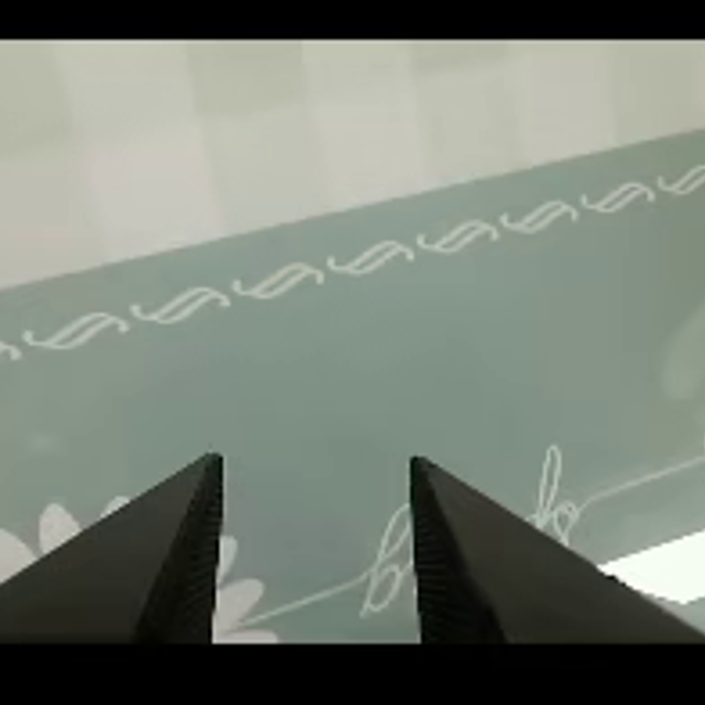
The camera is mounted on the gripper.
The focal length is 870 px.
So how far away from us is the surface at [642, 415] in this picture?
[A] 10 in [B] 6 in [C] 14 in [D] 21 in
C
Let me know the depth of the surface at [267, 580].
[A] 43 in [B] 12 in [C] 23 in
B
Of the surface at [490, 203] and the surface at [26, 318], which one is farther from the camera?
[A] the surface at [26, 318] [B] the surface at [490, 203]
B
